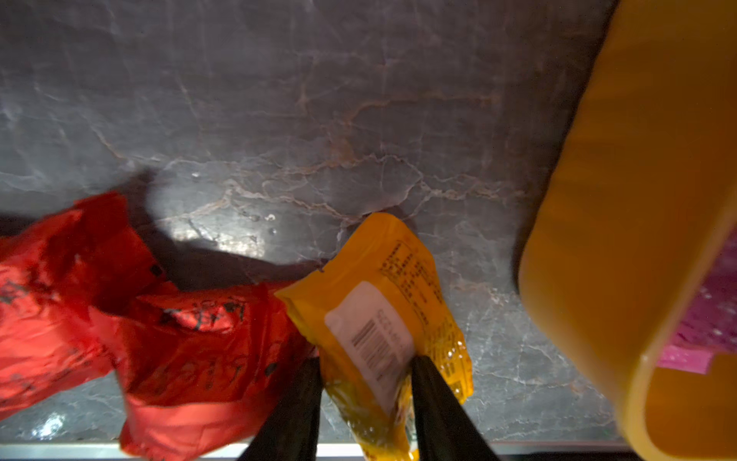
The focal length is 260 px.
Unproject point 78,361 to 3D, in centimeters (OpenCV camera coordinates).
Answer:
(-9.1, 4.0, 8.2)

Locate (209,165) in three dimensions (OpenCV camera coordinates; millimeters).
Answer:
(-59, -22, 98)

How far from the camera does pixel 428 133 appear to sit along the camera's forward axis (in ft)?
0.36

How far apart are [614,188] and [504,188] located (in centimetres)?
4.0

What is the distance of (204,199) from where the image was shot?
0.333 ft

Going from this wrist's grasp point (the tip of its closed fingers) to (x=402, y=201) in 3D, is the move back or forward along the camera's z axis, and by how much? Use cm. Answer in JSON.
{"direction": "forward", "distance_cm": 2.0}

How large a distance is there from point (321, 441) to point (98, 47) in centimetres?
18.9

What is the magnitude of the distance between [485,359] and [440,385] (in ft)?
0.29

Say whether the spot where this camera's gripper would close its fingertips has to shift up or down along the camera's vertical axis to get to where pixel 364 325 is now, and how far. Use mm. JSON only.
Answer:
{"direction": "up", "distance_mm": 23}

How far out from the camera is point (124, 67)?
0.09 metres

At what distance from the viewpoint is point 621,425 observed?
0.266 ft

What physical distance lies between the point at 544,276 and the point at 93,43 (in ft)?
0.60

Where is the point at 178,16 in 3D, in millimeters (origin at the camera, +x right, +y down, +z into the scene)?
(-61, -65, 85)

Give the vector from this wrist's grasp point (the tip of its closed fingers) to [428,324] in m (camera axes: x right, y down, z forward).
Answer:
(0.024, -0.017, 0.002)

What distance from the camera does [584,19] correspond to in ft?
0.35

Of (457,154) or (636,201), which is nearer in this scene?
(636,201)

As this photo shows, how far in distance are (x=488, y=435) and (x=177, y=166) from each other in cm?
23.4

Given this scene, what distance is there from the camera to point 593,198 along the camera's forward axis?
0.09 meters

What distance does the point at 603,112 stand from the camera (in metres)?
0.10

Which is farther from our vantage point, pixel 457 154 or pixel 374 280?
pixel 457 154

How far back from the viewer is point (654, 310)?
6.9 centimetres

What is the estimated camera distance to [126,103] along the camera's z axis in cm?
8.9

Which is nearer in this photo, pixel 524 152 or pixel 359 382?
pixel 359 382

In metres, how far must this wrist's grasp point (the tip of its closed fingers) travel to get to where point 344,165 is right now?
0.08

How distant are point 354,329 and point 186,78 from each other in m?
0.10
